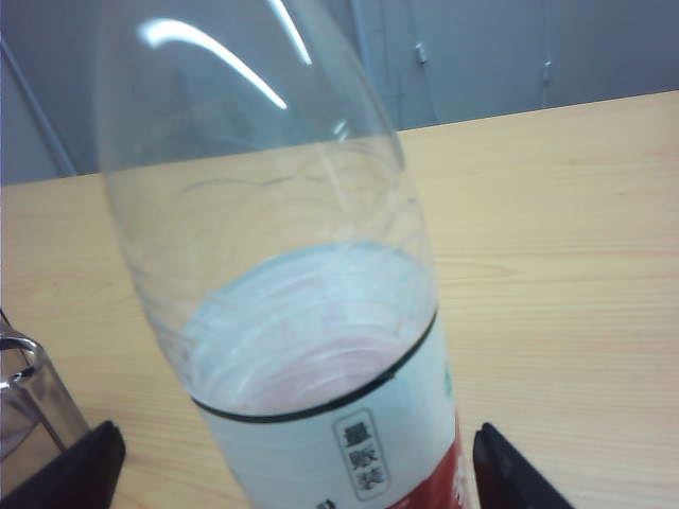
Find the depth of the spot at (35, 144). 88.1 in.
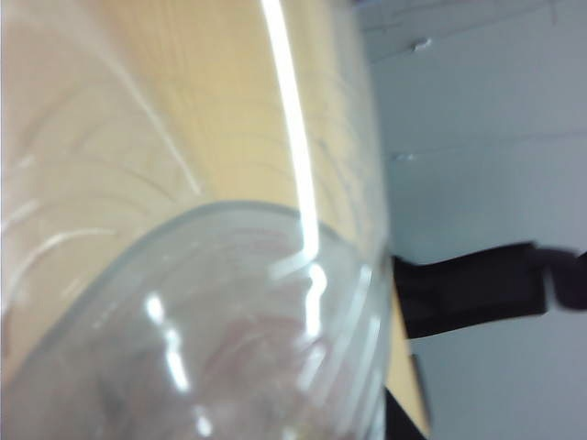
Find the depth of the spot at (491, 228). 62.7 in.
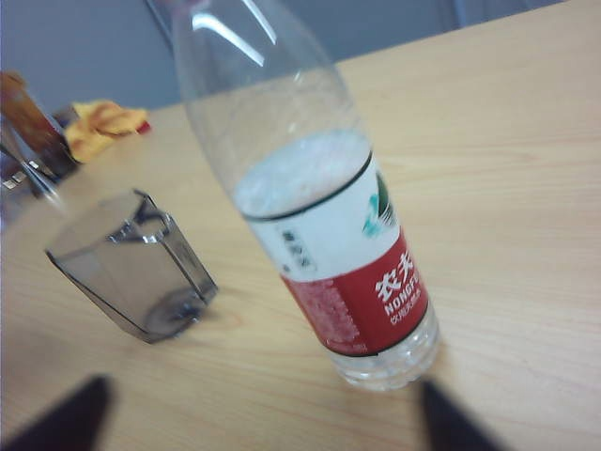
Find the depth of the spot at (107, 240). 11.2 in.
